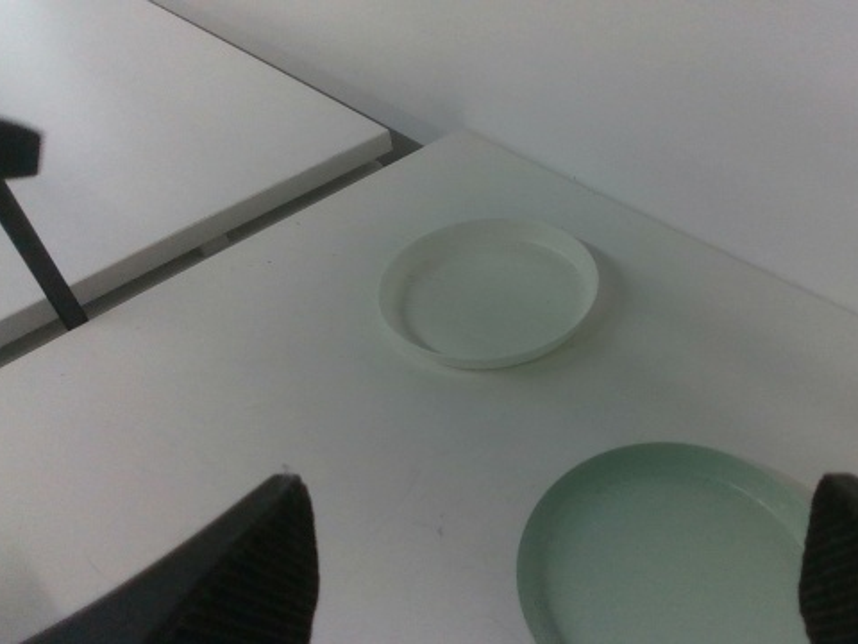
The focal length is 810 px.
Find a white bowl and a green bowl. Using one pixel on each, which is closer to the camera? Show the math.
White bowl: at (488, 292), depth ~ 68.7 cm
Green bowl: at (680, 537), depth ~ 50.4 cm
Depths: 50.4 < 68.7
Closer to the camera: green bowl
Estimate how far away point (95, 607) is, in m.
0.080
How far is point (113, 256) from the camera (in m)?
0.735
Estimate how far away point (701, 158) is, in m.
0.677
